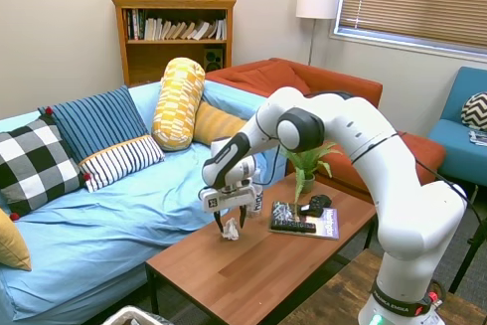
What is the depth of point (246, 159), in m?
1.248
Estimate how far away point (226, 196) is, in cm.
139.3
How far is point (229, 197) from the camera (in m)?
1.398
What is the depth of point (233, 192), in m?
1.381
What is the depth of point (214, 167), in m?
1.189
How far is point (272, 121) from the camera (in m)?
1.005
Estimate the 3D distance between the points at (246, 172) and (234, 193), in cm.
15.9
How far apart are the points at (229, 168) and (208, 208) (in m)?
0.273
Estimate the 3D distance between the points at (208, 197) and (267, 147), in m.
0.358
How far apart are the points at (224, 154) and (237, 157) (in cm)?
5.0
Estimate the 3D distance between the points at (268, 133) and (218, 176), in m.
0.224
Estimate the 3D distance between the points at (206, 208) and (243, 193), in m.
0.142
